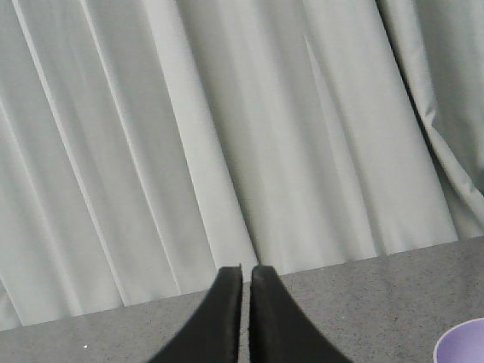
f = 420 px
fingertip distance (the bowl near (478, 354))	44.6 centimeters.
